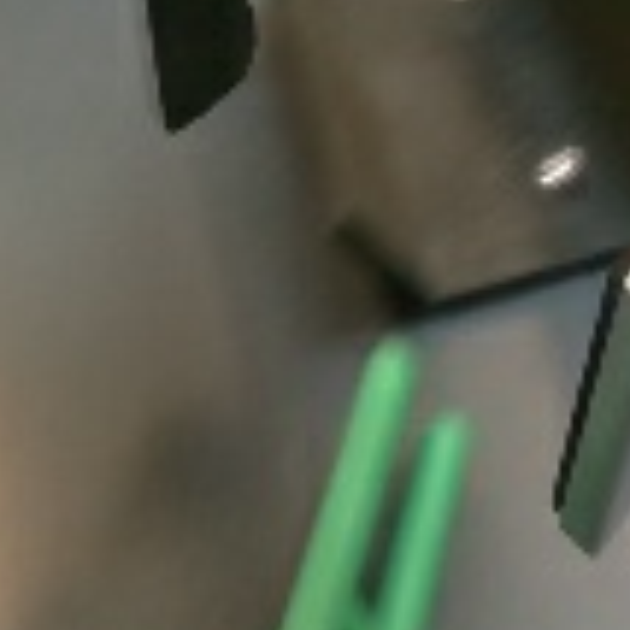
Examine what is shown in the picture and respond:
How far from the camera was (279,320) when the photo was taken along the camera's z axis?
26.3cm

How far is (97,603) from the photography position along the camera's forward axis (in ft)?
0.72

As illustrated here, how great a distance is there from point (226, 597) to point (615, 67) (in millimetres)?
167

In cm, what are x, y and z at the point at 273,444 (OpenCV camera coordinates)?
(-1.1, 2.6, 24.0)

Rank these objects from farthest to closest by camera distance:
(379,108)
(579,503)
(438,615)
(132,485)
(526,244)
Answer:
(379,108) → (526,244) → (132,485) → (438,615) → (579,503)

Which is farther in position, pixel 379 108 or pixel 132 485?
pixel 379 108

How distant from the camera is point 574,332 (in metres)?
0.26

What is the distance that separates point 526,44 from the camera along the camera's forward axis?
31.1 cm

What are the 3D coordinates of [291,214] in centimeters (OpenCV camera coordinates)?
(-0.7, -2.2, 28.5)

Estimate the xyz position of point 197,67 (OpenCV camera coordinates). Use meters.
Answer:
(-0.023, -0.036, 0.187)

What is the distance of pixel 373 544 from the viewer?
8.76 inches

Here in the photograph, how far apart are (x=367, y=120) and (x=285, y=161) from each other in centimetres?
2.9

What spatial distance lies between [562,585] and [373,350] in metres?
0.07

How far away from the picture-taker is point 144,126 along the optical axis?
309mm

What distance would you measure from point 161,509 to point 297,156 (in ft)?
0.35

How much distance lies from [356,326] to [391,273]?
0.72 inches

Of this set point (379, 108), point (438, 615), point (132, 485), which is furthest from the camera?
point (379, 108)

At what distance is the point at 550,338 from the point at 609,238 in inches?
1.19

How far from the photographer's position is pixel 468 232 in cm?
26.8

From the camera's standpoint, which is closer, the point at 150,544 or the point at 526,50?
the point at 150,544

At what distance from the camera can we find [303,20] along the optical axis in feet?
0.93

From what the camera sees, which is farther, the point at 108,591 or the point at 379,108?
the point at 379,108

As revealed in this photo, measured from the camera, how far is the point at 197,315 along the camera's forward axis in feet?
0.87
